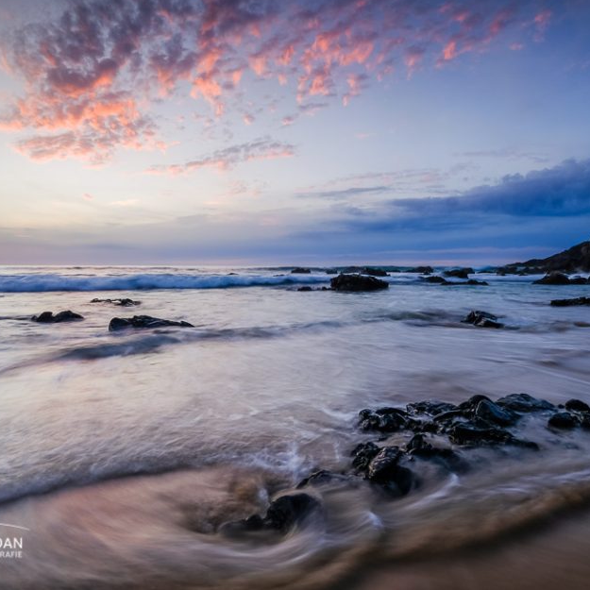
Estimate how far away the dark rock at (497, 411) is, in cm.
297.7
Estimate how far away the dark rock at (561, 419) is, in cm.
291.2
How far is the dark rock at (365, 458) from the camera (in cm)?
249.4
